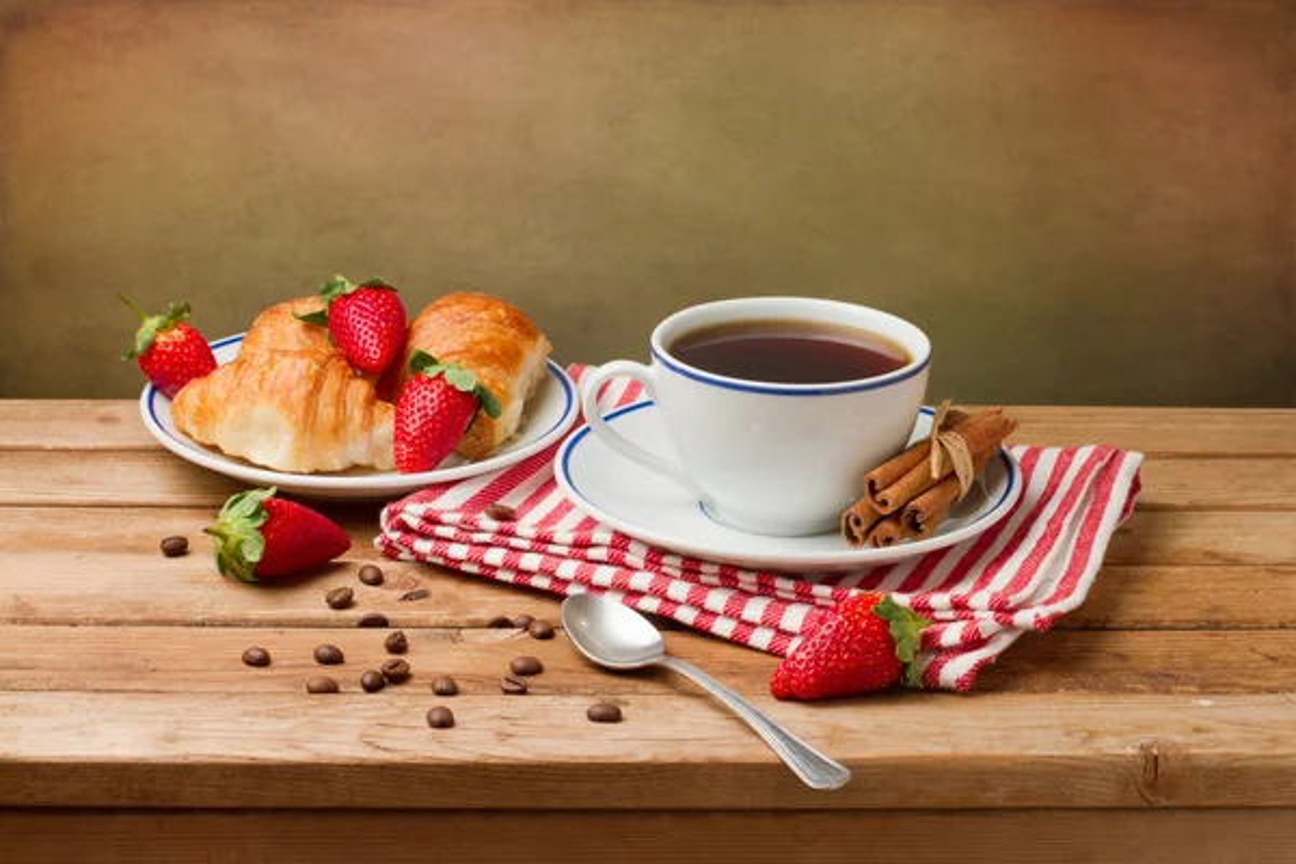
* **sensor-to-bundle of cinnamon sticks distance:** 81.0 cm
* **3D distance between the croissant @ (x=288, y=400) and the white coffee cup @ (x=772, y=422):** 19.4 cm
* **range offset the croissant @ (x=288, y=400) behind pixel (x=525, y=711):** 14.1 cm
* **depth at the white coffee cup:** 79.2 cm
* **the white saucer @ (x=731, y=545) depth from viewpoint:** 81.1 cm
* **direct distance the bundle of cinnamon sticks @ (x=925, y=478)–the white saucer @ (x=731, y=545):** 6.8 cm
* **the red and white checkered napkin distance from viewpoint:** 78.6 cm
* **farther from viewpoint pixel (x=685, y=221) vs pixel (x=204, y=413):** pixel (x=685, y=221)
